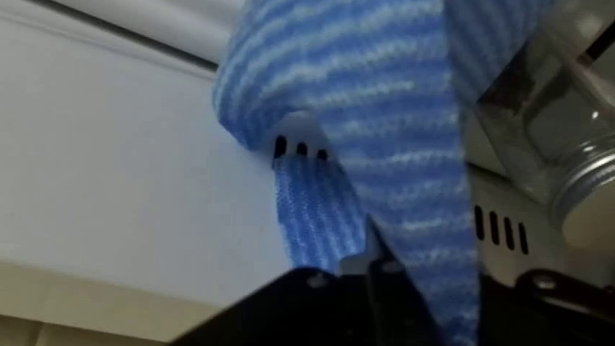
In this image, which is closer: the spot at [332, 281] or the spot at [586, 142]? spot at [332, 281]
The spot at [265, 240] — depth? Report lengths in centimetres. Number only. 22.2
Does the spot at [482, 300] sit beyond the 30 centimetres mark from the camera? No.
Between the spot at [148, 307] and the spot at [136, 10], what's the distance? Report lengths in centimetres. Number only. 12.5
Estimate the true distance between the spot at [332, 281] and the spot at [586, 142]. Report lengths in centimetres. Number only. 11.3
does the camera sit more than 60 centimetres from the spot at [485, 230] No.
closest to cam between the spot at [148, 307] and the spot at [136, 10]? spot at [148, 307]
